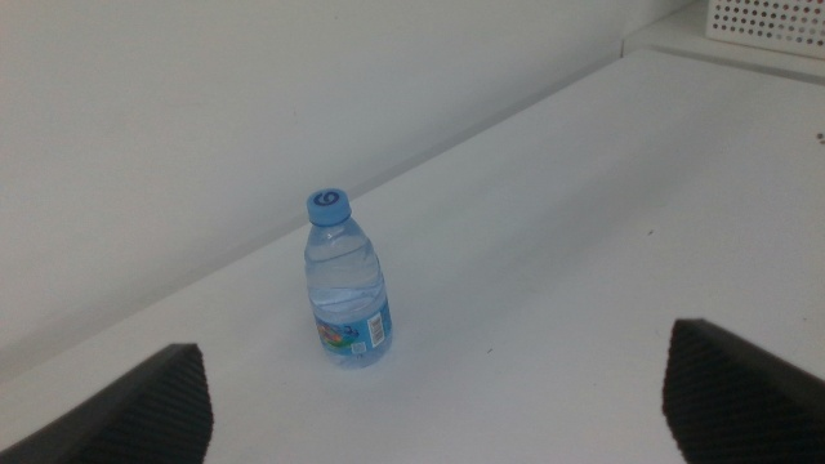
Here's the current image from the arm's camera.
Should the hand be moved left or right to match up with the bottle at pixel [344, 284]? left
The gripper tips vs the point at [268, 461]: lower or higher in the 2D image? higher
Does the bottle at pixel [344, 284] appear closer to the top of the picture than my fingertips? yes
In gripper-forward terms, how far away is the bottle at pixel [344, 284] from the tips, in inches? 12.3 inches
